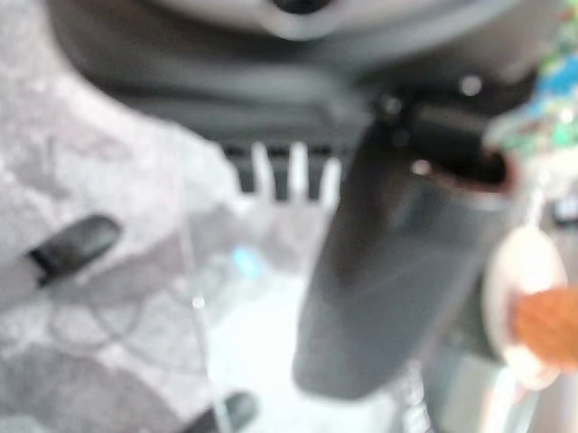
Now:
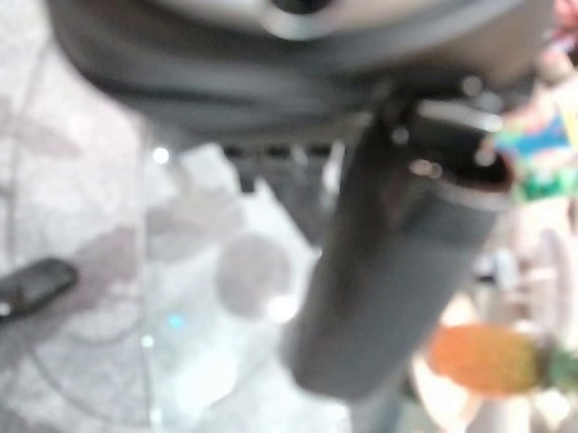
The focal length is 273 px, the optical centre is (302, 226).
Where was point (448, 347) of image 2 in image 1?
[531, 300]
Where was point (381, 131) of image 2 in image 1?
on the gripper
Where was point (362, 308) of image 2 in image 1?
on the gripper
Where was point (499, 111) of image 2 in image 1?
on the gripper
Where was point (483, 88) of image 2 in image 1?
on the gripper
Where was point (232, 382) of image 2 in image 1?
[289, 332]
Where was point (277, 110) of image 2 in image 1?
on the gripper
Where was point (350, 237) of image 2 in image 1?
on the gripper
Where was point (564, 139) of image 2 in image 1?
out of view
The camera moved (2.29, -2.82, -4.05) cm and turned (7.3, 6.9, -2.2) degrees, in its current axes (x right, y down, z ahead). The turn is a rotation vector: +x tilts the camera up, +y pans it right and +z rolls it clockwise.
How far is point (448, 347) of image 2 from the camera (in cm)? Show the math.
In image 1: (531, 300)
Lens distortion: small
Without the rotation = (531, 300) rotated by (-7.3, -6.9, 2.2) degrees = (485, 338)
Disparity in x = 485 - 448 = 37 px
Pixels from centre = 485 - 302 = 183 px
Depth = (focal length * move right - pixels from centre * move ahead) / disparity = (273 * 2.29 - 183 * (-4.05)) / 37 = (625.17 - (-741.15)) / 37 = 1366.32 / 37 = 36.9 cm
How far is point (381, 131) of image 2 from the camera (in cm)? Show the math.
In image 1: it moves with the camera, so can't triangulate
Depth: about 5.7 cm
